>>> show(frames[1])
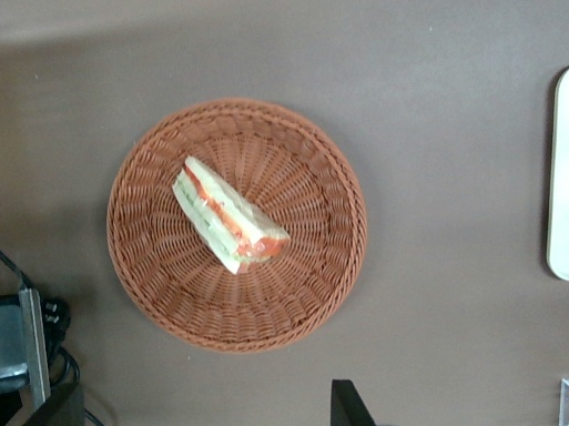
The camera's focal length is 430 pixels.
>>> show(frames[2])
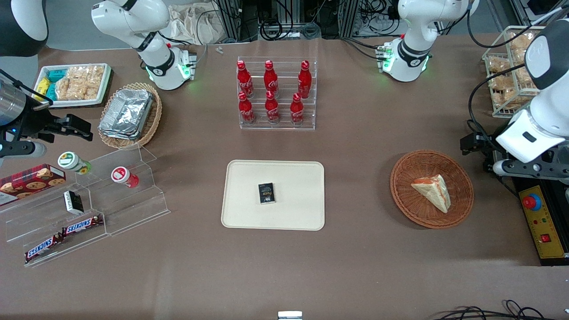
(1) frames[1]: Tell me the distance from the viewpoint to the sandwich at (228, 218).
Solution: The distance between the lens and the sandwich at (228, 218) is 443 mm.
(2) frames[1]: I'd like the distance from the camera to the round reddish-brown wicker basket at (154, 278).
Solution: From where the picture was taken, the round reddish-brown wicker basket at (154, 278) is about 505 mm away.
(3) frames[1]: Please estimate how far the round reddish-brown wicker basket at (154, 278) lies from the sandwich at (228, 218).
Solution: Straight-line distance, the round reddish-brown wicker basket at (154, 278) to the sandwich at (228, 218): 136 mm.
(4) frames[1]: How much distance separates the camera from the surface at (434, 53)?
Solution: The depth of the surface at (434, 53) is 504 mm.
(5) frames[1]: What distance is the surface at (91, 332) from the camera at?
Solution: The distance between the lens and the surface at (91, 332) is 538 mm.
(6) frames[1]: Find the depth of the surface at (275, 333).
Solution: Measured from the camera, the surface at (275, 333) is 497 mm away.
